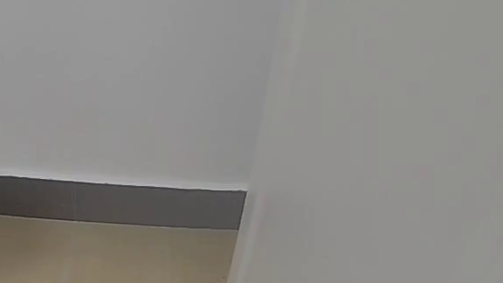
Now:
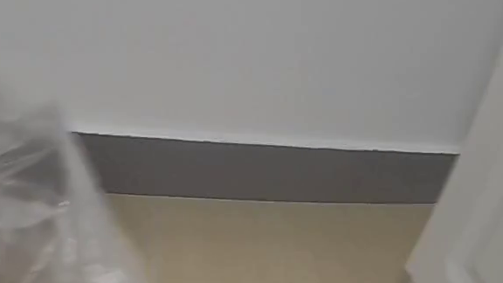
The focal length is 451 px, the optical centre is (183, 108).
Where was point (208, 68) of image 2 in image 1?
[102, 134]
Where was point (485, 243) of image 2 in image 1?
[247, 276]
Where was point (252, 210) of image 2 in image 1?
[147, 233]
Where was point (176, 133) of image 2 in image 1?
[85, 177]
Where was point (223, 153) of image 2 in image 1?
[121, 192]
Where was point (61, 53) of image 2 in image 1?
out of view
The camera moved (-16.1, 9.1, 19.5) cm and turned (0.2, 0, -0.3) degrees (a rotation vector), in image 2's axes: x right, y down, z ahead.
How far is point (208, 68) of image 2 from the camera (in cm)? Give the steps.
Same point in image 1: (102, 134)
Lens distortion: small
Without the rotation = (102, 134) rotated by (-0.2, 0, 0.3) degrees = (102, 135)
Shift in x = 102 - 208 = -106 px
Pixels from centre = 102 - 183 = -81 px
Depth = (focal length * move right - pixels from centre * move ahead) / shift = (451 * (-16.1) - (-81) * 19.5) / (-106) = (-7261.1 - (-1579.5)) / (-106) = -5681.6 / (-106) = 53.6 cm
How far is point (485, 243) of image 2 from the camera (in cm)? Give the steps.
Same point in image 1: (247, 276)
Lens distortion: too large to triangulate
Estimated depth: about 30.2 cm
